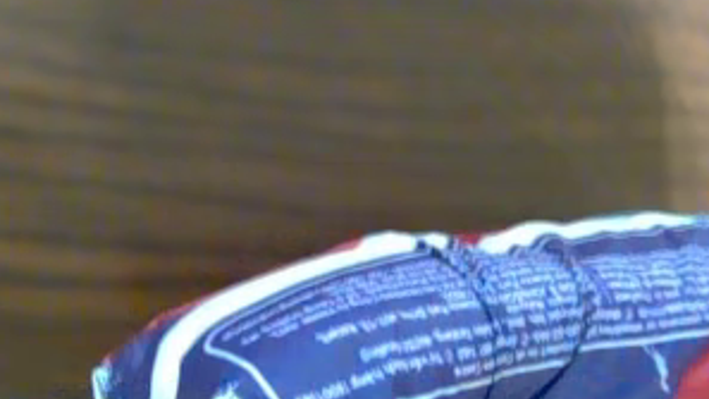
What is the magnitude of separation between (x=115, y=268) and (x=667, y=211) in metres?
0.122

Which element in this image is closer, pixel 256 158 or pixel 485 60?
pixel 256 158

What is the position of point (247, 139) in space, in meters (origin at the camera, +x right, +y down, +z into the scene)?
(-0.018, -0.010, 0.127)

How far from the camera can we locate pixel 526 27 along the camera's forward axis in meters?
0.156

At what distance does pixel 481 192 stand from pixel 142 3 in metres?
0.071

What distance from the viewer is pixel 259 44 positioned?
0.128m

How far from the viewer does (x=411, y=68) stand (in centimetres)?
14.3

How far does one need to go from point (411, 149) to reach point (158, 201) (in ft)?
0.157

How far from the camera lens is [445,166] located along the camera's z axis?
5.78 inches

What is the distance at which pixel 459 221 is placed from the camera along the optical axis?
0.486 ft

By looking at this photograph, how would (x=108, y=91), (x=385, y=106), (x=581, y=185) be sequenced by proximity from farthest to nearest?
(x=581, y=185) > (x=385, y=106) > (x=108, y=91)

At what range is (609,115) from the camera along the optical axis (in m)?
0.167

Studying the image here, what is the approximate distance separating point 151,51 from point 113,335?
44 mm

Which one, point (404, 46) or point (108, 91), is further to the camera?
point (404, 46)

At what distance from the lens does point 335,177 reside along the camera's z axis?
0.135 m

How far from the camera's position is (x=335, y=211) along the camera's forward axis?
0.135 metres

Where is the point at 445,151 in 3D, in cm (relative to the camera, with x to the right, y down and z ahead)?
(1.7, -0.9, 14.7)

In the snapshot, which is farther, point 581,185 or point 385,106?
point 581,185

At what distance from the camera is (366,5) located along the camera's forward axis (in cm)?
13.8

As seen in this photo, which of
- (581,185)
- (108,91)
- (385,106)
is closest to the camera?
(108,91)

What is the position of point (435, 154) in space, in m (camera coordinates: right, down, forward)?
(0.015, -0.008, 0.145)

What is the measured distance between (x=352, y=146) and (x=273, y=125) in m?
0.015

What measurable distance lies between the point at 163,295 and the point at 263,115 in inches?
1.32
